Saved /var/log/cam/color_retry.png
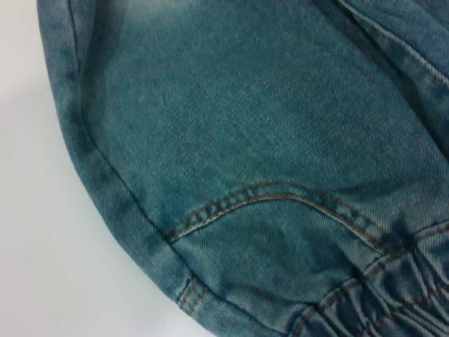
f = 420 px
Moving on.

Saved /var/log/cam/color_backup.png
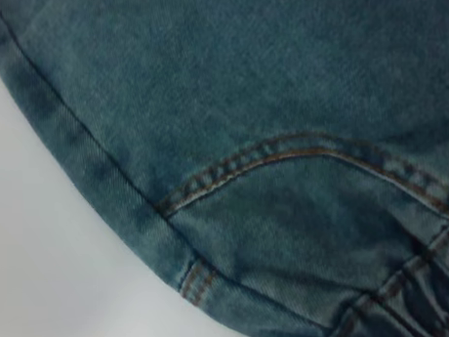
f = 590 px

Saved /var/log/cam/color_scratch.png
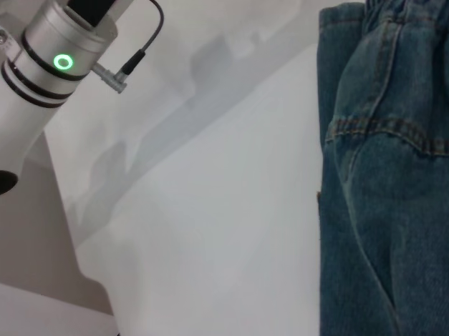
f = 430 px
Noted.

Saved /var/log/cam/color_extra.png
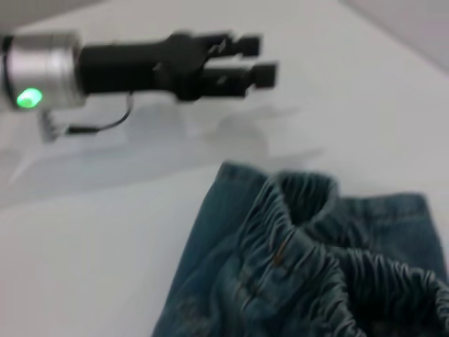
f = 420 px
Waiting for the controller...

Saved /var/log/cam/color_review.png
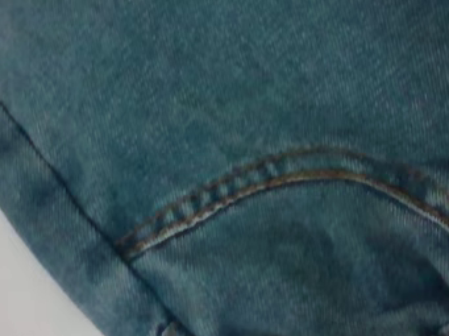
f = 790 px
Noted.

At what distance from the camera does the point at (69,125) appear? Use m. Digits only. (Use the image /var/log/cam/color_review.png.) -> 0.262
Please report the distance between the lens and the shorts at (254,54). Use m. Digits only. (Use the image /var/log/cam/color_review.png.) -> 0.253
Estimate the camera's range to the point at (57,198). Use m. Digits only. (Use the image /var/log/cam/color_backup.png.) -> 0.272
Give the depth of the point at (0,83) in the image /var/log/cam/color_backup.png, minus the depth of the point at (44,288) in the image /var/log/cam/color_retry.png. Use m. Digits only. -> 0.043
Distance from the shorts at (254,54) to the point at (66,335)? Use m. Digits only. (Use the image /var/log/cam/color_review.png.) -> 0.106
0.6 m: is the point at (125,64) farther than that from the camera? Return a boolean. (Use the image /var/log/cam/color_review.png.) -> false
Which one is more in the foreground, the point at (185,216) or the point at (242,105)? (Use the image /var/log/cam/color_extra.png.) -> point at (185,216)
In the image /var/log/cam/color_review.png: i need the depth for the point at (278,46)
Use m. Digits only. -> 0.252
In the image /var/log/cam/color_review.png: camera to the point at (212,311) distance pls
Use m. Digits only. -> 0.241
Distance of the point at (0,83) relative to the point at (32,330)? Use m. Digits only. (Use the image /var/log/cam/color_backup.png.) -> 0.119
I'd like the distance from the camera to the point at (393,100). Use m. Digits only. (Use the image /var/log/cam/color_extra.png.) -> 0.436
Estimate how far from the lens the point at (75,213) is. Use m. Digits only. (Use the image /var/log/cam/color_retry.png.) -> 0.259
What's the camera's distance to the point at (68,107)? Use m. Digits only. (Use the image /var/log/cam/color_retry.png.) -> 0.277
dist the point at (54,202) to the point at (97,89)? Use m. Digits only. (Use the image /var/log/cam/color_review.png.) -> 0.039
